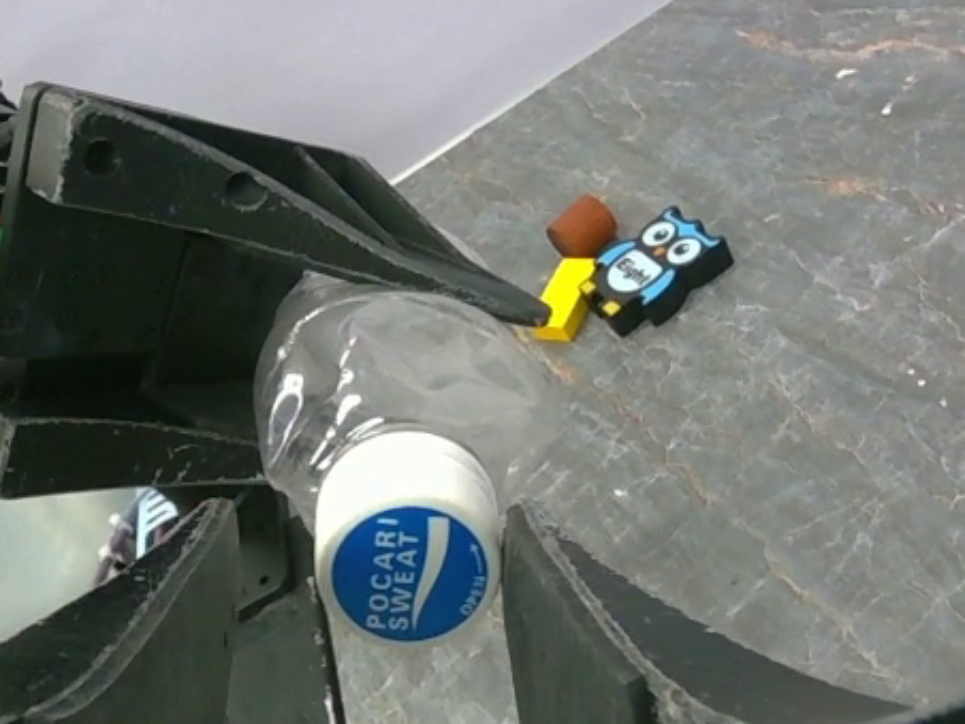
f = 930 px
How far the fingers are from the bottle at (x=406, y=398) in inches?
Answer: 1.3
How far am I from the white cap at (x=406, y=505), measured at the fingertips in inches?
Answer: 0.5
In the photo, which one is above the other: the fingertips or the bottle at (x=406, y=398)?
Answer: the bottle at (x=406, y=398)
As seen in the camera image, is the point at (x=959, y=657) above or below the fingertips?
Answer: below
